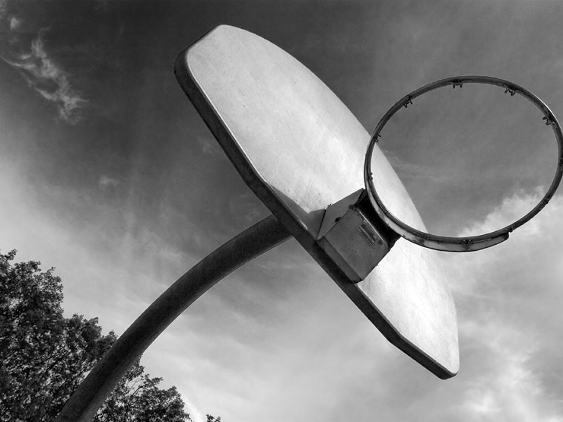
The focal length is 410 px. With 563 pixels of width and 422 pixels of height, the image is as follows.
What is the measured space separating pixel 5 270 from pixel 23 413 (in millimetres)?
4756

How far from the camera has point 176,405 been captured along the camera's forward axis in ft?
49.0

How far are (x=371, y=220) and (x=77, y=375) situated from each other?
14.6 meters

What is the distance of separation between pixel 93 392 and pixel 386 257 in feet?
17.1

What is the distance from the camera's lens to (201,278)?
611 cm

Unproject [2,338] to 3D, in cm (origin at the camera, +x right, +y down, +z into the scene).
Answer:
(-905, 415, 1352)

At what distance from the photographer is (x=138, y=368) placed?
15.6 metres

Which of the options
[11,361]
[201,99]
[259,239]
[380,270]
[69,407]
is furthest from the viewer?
[11,361]

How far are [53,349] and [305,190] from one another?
1404 cm

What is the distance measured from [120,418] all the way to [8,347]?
4466 mm

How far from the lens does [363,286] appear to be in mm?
4284

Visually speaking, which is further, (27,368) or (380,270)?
(27,368)

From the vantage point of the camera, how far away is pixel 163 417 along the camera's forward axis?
14.8m

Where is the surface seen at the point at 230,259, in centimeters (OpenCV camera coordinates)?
(-73, 69, 589)

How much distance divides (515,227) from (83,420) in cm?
692

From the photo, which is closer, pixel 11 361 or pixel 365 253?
pixel 365 253

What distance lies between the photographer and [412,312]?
4816 millimetres

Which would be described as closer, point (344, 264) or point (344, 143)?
point (344, 264)

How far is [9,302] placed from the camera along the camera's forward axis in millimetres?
14131

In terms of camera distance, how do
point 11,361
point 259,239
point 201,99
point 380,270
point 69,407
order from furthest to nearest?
point 11,361 → point 69,407 → point 259,239 → point 380,270 → point 201,99

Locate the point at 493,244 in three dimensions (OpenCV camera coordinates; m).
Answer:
(1.98, 0.31, 3.86)

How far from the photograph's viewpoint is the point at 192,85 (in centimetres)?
364

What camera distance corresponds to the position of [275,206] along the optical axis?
3.81 m
